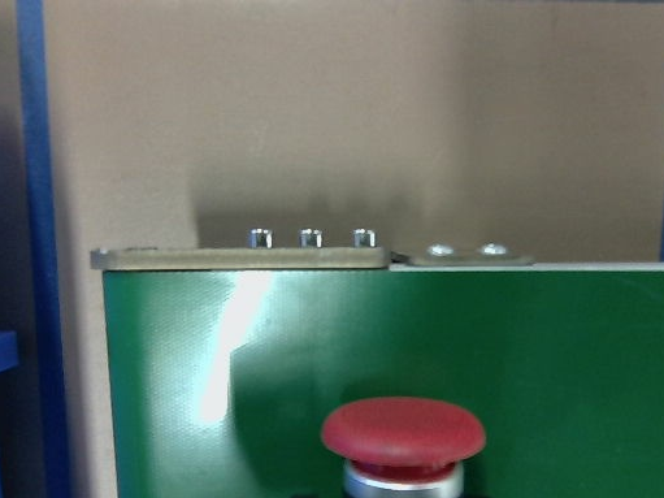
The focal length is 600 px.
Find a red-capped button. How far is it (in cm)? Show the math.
Pixel: (385, 429)
Edge pixels: (322, 431), (484, 431)
Size in pixels = 484 − 322 = 162 px
Real size ≈ 3.9 cm
Depth = focal length × real size / size in pixels = 600 × 3.9 / 162 = 14.4 cm
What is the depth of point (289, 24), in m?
0.217
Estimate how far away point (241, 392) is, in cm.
16.6
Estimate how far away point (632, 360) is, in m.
0.165
